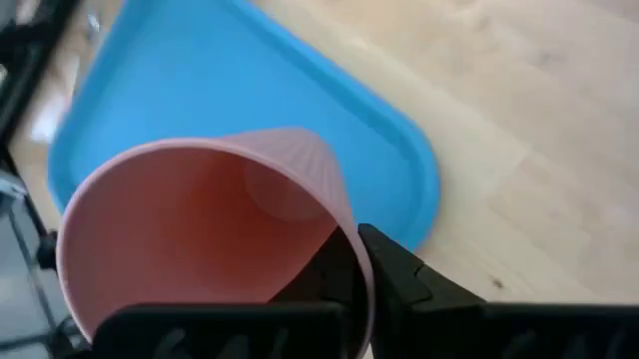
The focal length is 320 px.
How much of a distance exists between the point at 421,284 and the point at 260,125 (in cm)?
26.5

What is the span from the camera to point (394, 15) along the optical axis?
0.258 meters

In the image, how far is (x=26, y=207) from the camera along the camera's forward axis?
1.610ft

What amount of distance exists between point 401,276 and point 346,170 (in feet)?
0.647

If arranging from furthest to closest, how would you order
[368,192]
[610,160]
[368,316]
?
[368,192], [610,160], [368,316]

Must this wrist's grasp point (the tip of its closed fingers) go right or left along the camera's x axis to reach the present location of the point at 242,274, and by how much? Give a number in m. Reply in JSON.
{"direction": "left", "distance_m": 0.045}

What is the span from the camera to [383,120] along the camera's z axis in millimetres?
239

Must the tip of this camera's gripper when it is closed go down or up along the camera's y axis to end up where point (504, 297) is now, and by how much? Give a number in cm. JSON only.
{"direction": "down", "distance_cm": 5.7}

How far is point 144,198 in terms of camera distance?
11.1 cm

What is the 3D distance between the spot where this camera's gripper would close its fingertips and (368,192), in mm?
146

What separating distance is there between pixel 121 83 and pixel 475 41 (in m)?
0.423

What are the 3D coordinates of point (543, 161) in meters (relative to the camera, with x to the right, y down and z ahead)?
(0.142, -0.013, 0.204)

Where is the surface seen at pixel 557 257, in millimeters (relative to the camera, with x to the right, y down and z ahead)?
(145, 47, 196)

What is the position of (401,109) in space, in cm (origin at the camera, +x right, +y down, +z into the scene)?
(6.2, -5.6, 24.7)

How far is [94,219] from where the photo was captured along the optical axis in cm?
9.4

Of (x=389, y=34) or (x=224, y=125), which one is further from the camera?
(x=224, y=125)

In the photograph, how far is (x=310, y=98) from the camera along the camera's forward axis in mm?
285

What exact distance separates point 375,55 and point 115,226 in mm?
227

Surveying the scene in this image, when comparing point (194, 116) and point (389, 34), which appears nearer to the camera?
point (389, 34)

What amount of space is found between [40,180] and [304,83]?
1.553ft

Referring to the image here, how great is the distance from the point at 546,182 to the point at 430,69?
11.2cm

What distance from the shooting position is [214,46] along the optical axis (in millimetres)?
345

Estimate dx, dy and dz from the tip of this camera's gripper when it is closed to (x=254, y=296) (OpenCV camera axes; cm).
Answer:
(-3.8, 2.8, 2.0)

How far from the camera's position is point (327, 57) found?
0.281 meters

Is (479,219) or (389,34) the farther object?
(389,34)

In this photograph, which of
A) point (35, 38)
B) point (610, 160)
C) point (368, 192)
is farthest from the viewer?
point (35, 38)

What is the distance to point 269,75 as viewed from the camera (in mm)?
308
